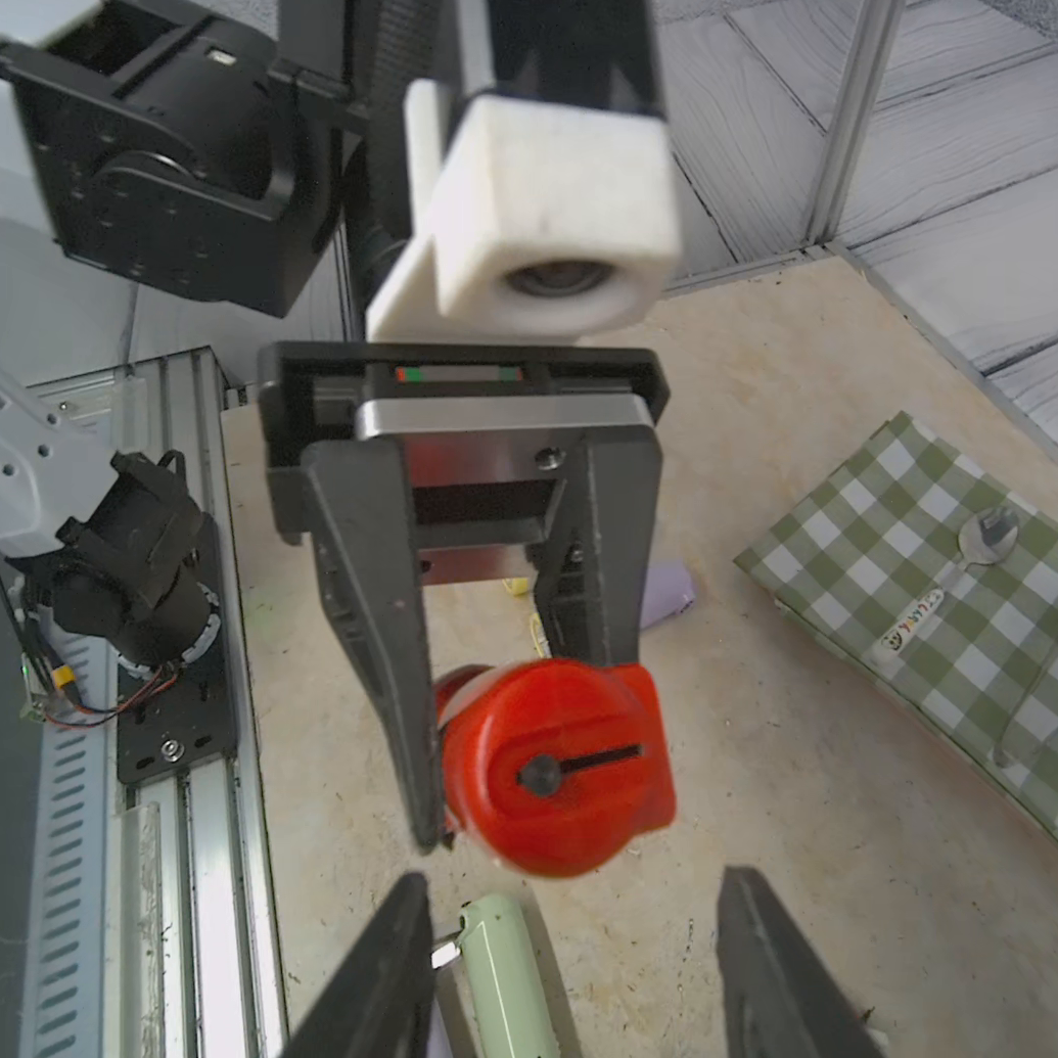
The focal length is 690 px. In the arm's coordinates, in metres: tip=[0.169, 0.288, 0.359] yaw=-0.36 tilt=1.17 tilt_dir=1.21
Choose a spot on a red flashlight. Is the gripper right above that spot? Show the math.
Red flashlight: at (553, 765)
Spot straight below the gripper: (576, 1057)
Offset right in the picture ~ -0.005 m
Offset up in the picture ~ 0.019 m
Picture right, in the arm's axes = (cos(yaw), sin(yaw)) = (cos(-0.36), sin(-0.36)) = (0.936, -0.352)
Picture up, in the arm's axes = (-sin(yaw), cos(yaw)) = (0.352, 0.936)
Move = offset right * picture right + offset up * picture up = -0.005 * (0.936, -0.352) + 0.019 * (0.352, 0.936) = (0.002, 0.020) m
New position = tip + move = (0.169, 0.288) + (0.002, 0.020) = (0.171, 0.308) m
Distance to move = sqrt(0.002**2 + 0.020**2) = 0.02010 m
Lined up (within 0.02 m)? 0.02010 >= 0.02, so no
